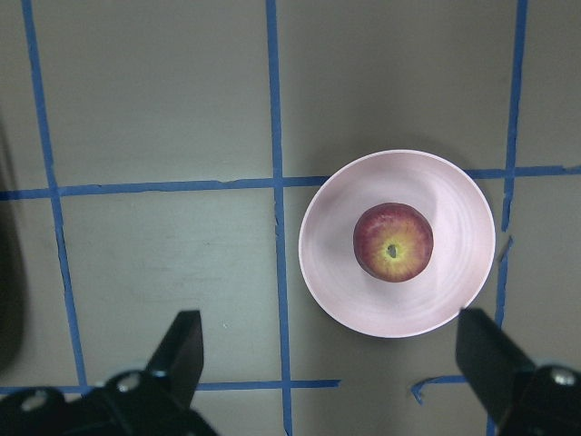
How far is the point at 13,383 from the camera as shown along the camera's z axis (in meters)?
0.500

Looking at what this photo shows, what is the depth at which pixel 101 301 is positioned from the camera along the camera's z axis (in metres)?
0.477

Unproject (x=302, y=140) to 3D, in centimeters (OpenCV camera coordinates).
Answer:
(0.5, -7.8, 43.7)

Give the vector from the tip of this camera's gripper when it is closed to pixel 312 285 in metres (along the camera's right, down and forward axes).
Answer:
(0.004, 0.034, 0.284)

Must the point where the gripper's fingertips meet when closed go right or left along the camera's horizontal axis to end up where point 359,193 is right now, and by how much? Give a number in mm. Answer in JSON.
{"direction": "right", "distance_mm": 52}

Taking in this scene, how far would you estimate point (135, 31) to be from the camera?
0.417 meters

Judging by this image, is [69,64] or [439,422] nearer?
[69,64]

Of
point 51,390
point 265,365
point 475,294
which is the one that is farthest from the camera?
point 265,365

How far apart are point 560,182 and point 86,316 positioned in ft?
1.760

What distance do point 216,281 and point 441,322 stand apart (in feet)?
0.818

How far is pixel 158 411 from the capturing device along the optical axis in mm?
87

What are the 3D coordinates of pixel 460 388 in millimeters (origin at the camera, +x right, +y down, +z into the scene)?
(189, 199, 491)

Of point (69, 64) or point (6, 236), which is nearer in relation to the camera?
point (69, 64)

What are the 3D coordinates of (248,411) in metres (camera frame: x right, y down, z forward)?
(-0.059, 0.232, 0.503)

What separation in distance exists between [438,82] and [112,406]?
1.364 feet

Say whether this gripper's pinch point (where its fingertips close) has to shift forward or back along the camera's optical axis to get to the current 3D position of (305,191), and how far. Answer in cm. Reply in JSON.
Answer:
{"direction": "forward", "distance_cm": 28.9}

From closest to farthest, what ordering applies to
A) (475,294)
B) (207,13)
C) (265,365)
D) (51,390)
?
1. (51,390)
2. (207,13)
3. (475,294)
4. (265,365)

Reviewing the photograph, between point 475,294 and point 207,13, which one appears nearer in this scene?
point 207,13

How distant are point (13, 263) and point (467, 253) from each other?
1.627 ft

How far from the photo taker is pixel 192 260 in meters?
0.466

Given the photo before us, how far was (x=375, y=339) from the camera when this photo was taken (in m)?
0.482

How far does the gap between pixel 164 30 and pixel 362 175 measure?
242 millimetres

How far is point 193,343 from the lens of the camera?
0.438ft

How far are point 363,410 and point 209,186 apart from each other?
12.39 inches

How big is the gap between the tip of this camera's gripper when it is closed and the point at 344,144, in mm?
303

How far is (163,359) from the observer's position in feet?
0.368

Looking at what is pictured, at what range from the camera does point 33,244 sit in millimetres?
464
